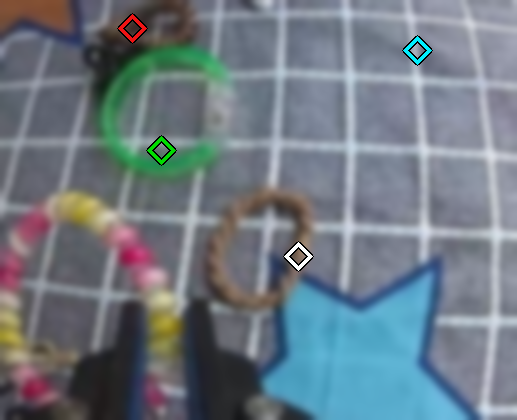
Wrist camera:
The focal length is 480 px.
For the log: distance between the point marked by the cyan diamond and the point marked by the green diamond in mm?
about 161 mm
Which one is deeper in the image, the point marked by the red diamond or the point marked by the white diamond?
the point marked by the red diamond
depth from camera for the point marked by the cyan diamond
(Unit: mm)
about 265 mm
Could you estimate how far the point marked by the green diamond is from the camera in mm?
about 263 mm
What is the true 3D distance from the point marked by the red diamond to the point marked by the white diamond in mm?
about 178 mm
